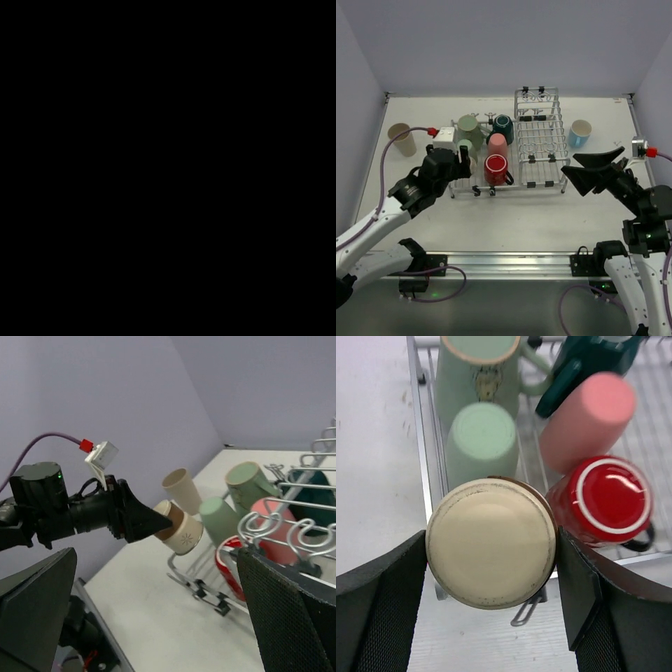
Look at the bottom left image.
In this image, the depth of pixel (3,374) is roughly 688 mm.
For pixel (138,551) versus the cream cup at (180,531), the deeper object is pixel (138,551).
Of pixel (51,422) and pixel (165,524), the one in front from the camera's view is pixel (165,524).
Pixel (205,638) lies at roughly 511 mm from the camera.
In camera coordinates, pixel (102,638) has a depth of 627 mm.
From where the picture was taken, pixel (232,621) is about 509 mm away.
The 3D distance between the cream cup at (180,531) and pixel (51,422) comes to 537 mm.
